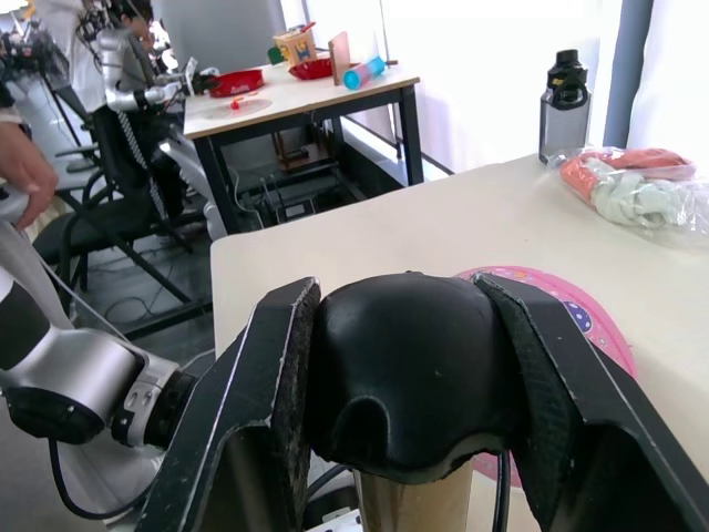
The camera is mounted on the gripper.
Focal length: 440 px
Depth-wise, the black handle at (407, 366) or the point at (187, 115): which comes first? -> The black handle at (407, 366).
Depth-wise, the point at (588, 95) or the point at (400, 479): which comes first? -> The point at (400, 479).
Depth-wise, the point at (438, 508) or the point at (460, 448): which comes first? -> The point at (460, 448).
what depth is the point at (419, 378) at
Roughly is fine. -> 0.07 metres.
